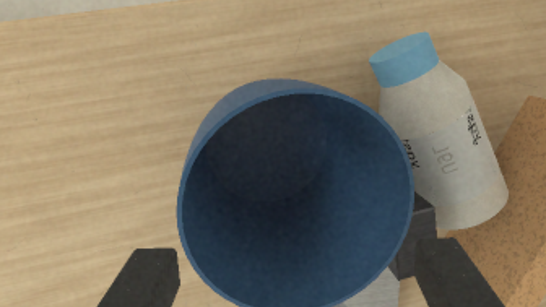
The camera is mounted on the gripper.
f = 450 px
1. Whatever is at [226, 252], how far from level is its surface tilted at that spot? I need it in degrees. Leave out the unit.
87
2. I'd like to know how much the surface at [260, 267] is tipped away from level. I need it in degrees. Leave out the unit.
87
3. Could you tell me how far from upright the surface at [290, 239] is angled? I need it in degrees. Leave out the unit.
6
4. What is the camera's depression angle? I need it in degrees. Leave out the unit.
73
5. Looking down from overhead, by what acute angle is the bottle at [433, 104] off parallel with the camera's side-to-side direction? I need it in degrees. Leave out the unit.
61
